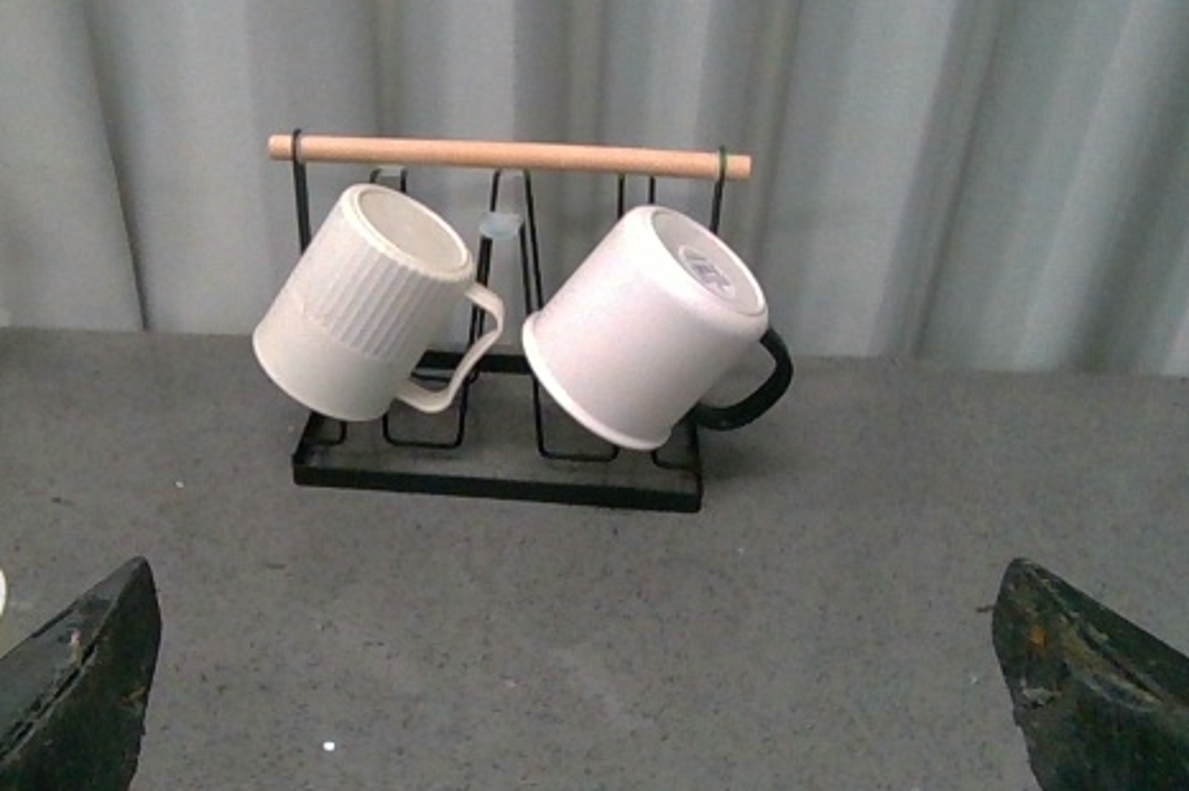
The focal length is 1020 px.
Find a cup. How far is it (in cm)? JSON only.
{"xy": [378, 281], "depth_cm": 48.0}
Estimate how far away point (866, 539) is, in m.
0.529
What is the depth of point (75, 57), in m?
0.620
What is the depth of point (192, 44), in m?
0.616
